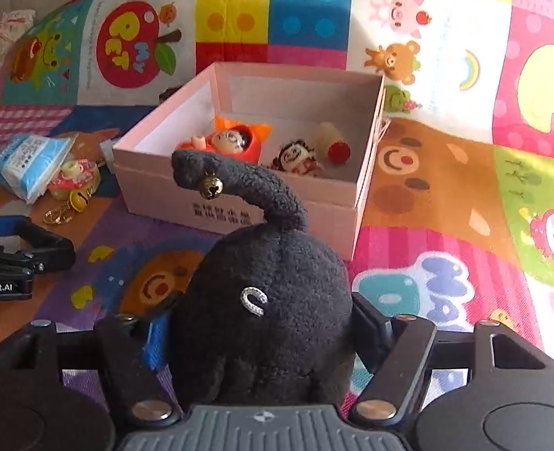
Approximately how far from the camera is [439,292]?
9.82 inches

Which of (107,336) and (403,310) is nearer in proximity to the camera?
(107,336)

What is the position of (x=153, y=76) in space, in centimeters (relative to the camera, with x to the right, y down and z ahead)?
(-17.4, -21.0, 49.0)

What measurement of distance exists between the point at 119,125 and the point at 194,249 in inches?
10.36

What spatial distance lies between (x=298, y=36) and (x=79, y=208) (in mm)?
323

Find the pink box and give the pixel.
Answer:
(177,195)

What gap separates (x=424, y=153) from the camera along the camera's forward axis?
37.5 cm

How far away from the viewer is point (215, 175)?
0.333 ft

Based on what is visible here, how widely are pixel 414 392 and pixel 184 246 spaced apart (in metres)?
0.25

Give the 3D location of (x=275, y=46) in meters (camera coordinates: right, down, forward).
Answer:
(-0.001, -0.225, 0.442)

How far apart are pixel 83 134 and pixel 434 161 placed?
43.6 cm

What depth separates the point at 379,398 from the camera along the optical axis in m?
0.06

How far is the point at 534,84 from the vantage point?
387 millimetres

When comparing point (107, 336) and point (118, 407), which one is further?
point (107, 336)

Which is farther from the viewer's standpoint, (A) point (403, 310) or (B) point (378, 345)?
(A) point (403, 310)

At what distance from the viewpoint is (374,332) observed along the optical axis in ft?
0.32

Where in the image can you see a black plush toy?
(269, 271)

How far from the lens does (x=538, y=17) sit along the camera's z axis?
1.107 feet

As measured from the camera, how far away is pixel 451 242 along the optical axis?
0.942 feet
